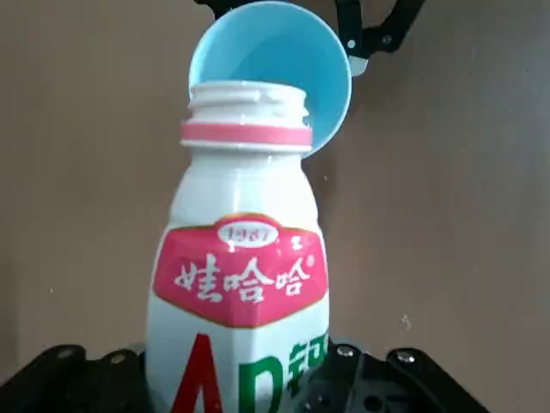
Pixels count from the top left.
### Is a finger opening of 1 cm wide enough for the red-pink label?
1: No
2: Yes
1

### Tell me whether the blue cup has to head closer to the camera or farther from the camera to reach the white bottle.
1: closer
2: farther
1

### With respect to the camera, is the red-pink label moved farther or closer when it's brought to the blue cup?
1: farther
2: closer
1

